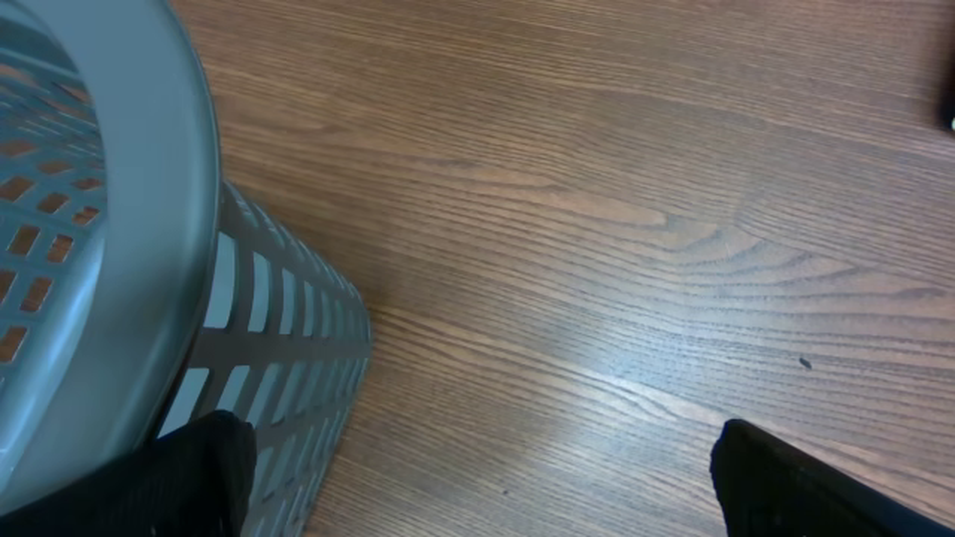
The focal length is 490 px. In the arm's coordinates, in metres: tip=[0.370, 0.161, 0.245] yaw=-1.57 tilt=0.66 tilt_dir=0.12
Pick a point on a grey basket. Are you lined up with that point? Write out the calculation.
Grey basket: at (160, 282)
Where the gripper would land if it went straight down: (508, 387)
Error right in the picture ≈ -0.050 m
Error up in the picture ≈ 0.027 m
Picture right, in the arm's axes = (cos(yaw), sin(yaw)) = (cos(-1.57), sin(-1.57)) = (0.001, -1.000)
Picture up, in the arm's axes = (-sin(yaw), cos(yaw)) = (1.000, 0.001)
Move = error right · picture right + error up · picture up = -0.050 · (0.001, -1.000) + 0.027 · (1.000, 0.001) = (0.027, 0.050) m
Goal = tip + move = (0.370, 0.161) + (0.027, 0.050) = (0.397, 0.211) m
Distance to move = √(0.027² + 0.050²) = 0.057 m
Lined up (within 0.02 m)? 0.057 ≥ 0.02, so no
